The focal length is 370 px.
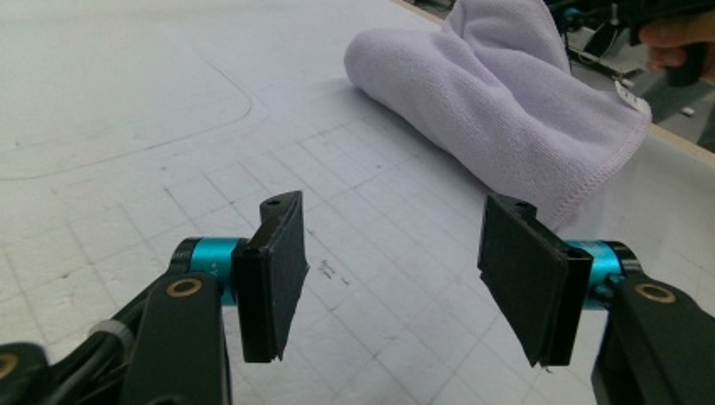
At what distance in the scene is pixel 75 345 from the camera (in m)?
0.113

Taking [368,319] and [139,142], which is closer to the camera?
[368,319]

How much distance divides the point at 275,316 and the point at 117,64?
0.240 m

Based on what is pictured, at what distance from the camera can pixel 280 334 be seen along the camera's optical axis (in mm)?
77

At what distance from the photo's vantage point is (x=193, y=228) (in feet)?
0.508

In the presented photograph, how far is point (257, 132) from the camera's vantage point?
0.215 metres

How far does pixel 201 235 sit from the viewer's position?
15.3 cm

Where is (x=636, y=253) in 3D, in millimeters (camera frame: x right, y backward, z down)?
(165, -213, 31)

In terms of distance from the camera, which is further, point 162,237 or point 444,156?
point 444,156

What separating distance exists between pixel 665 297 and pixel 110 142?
0.218 metres

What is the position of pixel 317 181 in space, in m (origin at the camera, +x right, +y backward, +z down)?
(-0.020, -0.195, -0.011)

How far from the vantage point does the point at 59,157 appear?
0.167 metres

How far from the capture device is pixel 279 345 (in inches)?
2.97

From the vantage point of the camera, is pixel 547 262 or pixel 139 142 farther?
pixel 139 142

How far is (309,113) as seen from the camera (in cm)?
24.4

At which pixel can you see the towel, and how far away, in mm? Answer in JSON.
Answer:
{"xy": [515, 108], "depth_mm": 215}

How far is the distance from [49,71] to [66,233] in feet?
0.441

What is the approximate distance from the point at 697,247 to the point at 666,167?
117mm
